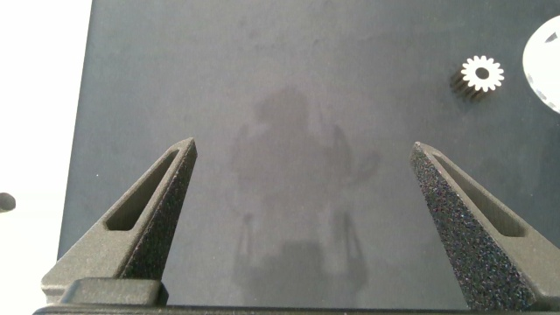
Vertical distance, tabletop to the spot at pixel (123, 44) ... 0 millimeters.
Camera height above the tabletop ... 307 millimeters.
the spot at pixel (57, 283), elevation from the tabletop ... 242 millimeters.
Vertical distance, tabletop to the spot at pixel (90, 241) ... 235 millimeters.
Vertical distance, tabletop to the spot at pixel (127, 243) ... 234 millimeters.
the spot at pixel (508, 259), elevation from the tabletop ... 230 millimeters.
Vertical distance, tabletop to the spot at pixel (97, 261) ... 238 millimeters.
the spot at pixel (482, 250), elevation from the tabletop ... 221 millimeters.
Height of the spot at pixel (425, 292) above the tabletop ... 0 millimeters.
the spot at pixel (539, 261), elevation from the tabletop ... 230 millimeters.
